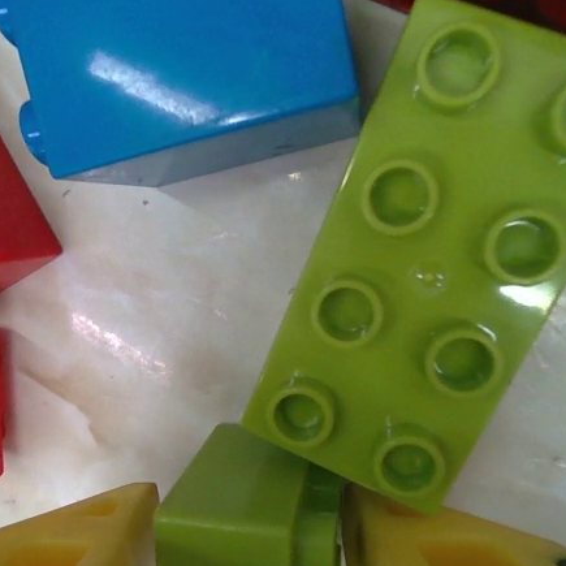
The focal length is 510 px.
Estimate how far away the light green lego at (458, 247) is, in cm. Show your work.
True span ≈ 6.1 cm
Opposite edges: (359, 483), (550, 31)
Span in pixels = √((550 - 359)² + (483 - 31)²) = 491 px
Distance from the camera = focal length × true span / span in pixels = 510 × 6.1 / 491 = 6.3 cm
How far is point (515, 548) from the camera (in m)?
0.066
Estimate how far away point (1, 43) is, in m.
0.095
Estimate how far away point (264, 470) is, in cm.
7.9
